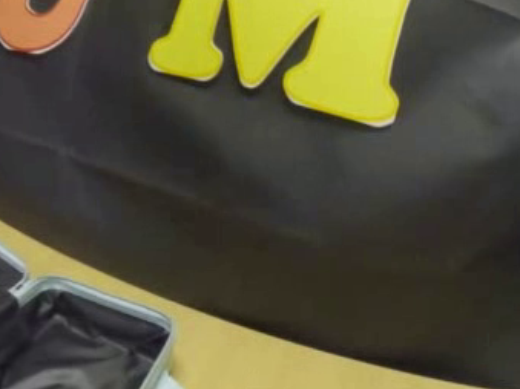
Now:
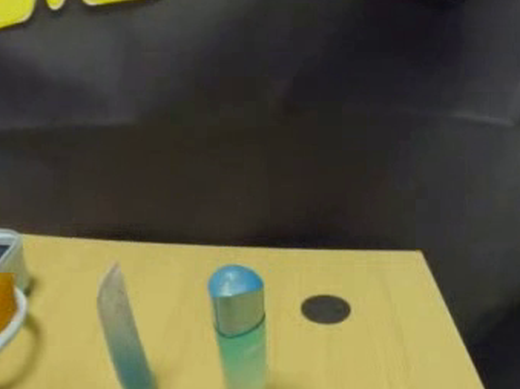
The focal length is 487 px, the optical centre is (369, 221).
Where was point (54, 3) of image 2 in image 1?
[247, 80]
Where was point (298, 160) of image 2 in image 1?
[449, 311]
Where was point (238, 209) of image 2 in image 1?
[378, 337]
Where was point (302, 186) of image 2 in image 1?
[443, 332]
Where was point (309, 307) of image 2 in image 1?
out of view
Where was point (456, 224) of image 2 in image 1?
out of view
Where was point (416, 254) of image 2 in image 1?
out of view
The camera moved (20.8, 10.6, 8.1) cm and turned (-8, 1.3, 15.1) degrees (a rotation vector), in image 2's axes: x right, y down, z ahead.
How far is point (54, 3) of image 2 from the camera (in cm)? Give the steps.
In image 1: (247, 80)
Lens distortion: too large to triangulate
Depth by eye ≈ 50.5 cm
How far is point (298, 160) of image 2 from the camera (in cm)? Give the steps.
In image 1: (449, 311)
Lens distortion: too large to triangulate
Depth by eye ≈ 60.5 cm
